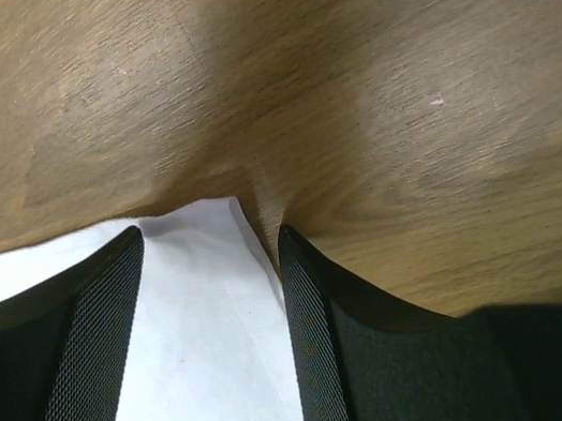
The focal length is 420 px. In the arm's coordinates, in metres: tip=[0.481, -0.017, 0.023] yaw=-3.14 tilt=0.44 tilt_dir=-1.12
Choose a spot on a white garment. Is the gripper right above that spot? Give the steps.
White garment: pixel (208, 370)
Spot straight below the gripper: (212, 225)
Gap right in the picture ~ -0.004 m
Gap up in the picture ~ -0.083 m
Picture right, in the arm's axes = (cos(yaw), sin(yaw)) = (cos(-3.14), sin(-3.14)) = (-1.000, -0.002)
Picture up, in the arm's axes = (-sin(yaw), cos(yaw)) = (0.002, -1.000)
Move = gap right * picture right + gap up * picture up = -0.004 * (-1.000, -0.002) + (-0.083) * (0.002, -1.000) = (0.004, 0.083) m
Goal = tip + move = (0.481, -0.017) + (0.004, 0.083) = (0.485, 0.066) m
Distance to move = sqrt(0.004**2 + 0.083**2) = 0.083 m
Lined up (within 0.02 m)? 0.083 >= 0.02, so no
